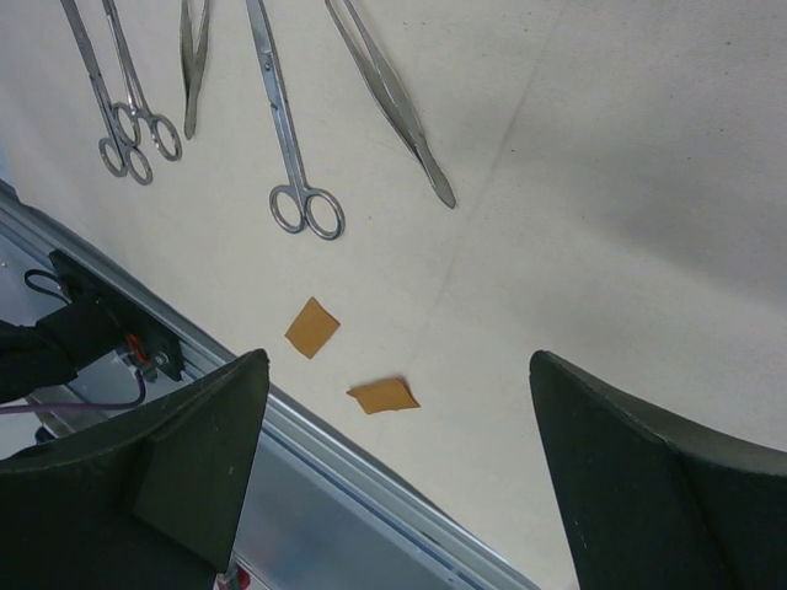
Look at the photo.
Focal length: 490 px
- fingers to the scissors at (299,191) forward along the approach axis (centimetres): 13
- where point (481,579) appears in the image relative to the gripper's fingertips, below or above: below
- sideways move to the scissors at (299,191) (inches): 2 left
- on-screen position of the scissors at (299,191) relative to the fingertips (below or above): above
